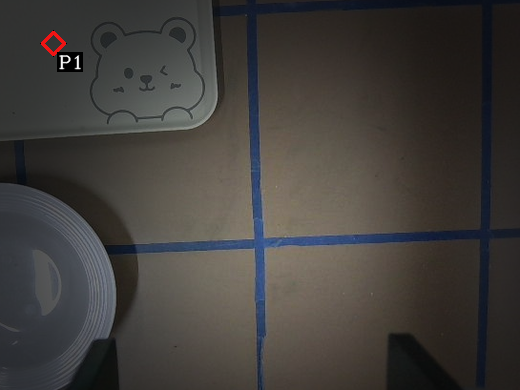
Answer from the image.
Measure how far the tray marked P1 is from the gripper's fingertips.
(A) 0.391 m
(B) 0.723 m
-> (A)
